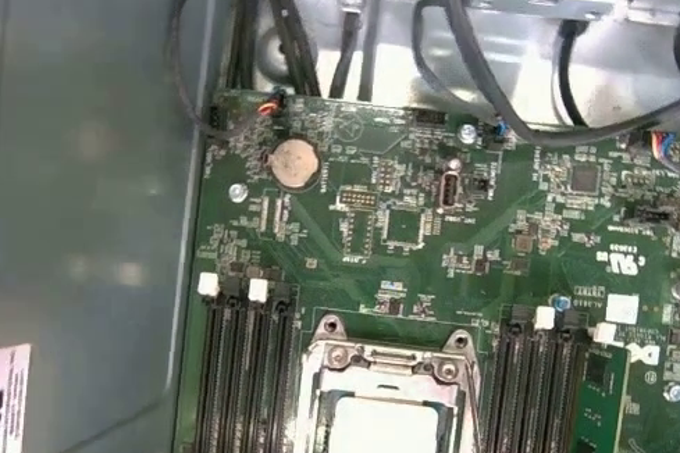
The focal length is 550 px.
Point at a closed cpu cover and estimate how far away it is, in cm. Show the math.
Pixel: (387, 360)
Edges: (294, 434), (479, 425)
Apparent size = √((479 - 294)² + (434 - 425)²) = 185 px
Physical size ≈ 7.9 cm
Depth = focal length · physical size / apparent size = 550 · 7.9 / 185 = 23.5 cm
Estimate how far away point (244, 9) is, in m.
0.248
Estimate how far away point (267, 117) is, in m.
0.235
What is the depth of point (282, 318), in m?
0.233
